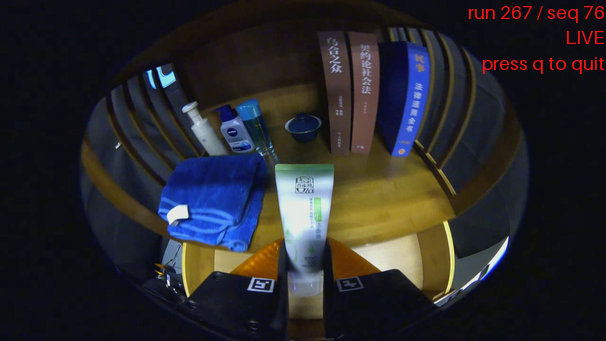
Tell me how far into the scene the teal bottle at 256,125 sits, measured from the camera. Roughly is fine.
about 0.26m
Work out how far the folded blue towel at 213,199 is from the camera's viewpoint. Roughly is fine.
about 0.19m
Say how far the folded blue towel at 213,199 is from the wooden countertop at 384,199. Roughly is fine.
about 0.25m
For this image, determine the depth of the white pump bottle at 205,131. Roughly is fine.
about 0.25m
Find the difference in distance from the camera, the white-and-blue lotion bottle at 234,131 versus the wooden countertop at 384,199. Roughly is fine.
about 0.06m
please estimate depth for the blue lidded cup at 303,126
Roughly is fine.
about 0.30m
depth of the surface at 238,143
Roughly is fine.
about 0.32m
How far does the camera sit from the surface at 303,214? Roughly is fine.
about 0.11m
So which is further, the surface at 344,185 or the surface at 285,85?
the surface at 285,85
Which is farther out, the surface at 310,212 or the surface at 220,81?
the surface at 220,81
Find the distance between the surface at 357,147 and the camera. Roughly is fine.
about 0.29m
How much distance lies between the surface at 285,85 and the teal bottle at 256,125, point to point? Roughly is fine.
about 0.16m
